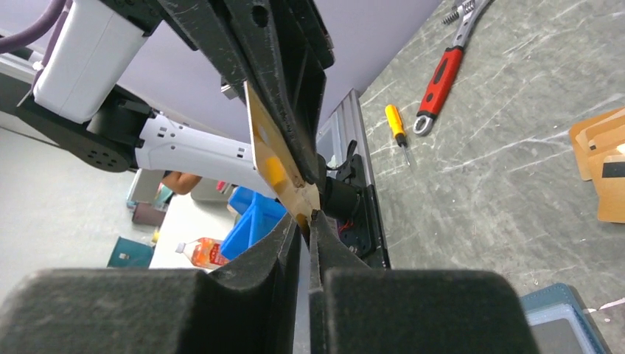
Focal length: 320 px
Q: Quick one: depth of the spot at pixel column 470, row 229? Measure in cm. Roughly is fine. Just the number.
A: 35
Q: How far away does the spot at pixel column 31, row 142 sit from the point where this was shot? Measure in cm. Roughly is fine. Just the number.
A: 267
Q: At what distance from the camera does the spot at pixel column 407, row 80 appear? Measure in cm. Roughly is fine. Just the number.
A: 56
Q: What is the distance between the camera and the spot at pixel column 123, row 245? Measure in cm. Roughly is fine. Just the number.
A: 243
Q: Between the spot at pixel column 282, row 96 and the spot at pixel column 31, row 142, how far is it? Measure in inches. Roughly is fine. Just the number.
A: 138
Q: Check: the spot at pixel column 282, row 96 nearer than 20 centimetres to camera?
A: yes
